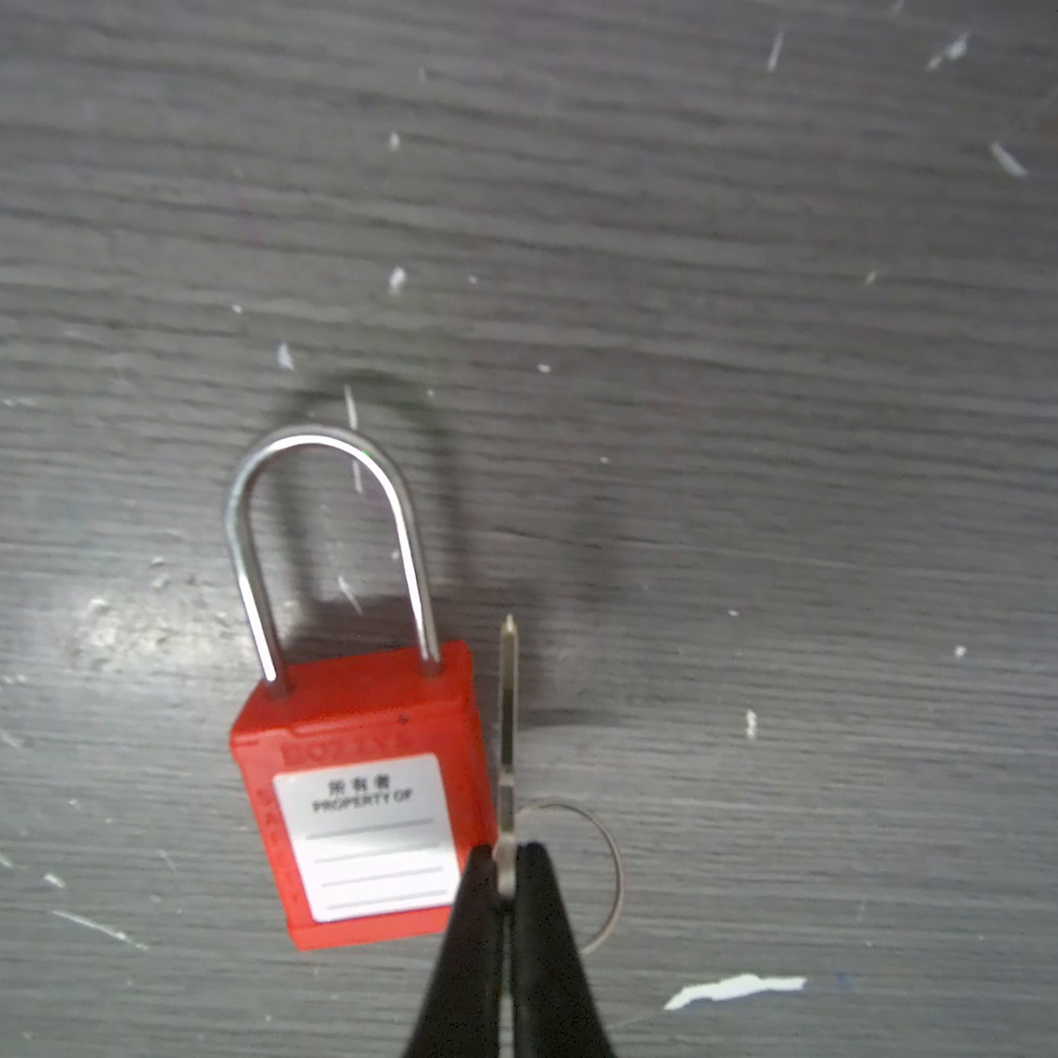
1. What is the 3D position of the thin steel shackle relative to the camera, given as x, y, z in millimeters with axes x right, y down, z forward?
-32, -14, 95
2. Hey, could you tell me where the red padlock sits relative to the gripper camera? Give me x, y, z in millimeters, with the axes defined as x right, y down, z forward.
-23, 33, 96
